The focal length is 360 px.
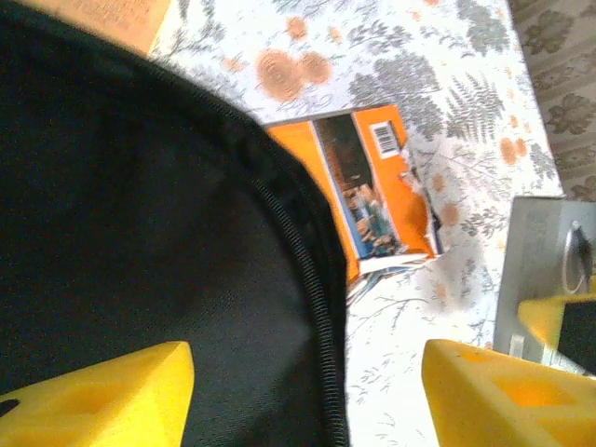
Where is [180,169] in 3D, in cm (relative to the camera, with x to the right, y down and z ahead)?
(-5.7, -2.6, 17.0)

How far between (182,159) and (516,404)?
0.513ft

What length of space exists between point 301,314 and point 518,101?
1.793ft

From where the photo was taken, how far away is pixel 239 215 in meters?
0.172

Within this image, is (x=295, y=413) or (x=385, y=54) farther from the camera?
(x=385, y=54)

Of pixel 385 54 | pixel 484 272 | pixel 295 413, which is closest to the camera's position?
pixel 295 413

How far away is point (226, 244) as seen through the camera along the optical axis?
0.547 ft

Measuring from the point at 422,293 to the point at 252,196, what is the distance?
0.254 metres

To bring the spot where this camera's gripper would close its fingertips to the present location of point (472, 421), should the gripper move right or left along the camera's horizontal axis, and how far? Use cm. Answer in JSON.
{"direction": "right", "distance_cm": 3.1}

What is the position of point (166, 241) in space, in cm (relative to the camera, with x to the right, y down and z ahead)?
(-6.0, 0.8, 16.1)

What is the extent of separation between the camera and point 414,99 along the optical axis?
407mm

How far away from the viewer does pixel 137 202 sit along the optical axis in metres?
0.162

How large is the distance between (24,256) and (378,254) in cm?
25.6

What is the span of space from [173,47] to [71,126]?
135 mm

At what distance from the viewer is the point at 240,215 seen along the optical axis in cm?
17.2

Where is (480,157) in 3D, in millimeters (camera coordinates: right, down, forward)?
(229, -85, 462)

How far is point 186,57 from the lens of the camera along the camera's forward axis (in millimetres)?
265

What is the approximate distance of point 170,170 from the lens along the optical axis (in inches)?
6.64

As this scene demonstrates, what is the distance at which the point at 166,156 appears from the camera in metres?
0.169

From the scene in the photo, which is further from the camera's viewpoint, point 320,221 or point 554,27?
point 554,27

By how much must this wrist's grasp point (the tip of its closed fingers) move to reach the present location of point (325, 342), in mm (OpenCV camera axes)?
(9, 19, 69)

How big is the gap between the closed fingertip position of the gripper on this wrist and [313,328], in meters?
0.073

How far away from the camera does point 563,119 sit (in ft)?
1.982

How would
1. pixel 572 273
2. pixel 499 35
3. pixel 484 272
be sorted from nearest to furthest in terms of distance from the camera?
pixel 572 273 < pixel 484 272 < pixel 499 35

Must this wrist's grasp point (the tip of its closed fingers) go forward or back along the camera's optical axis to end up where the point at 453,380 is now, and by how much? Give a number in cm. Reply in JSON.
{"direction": "back", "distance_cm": 1.8}

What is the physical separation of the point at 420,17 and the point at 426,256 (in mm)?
298

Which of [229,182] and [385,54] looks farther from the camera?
[385,54]
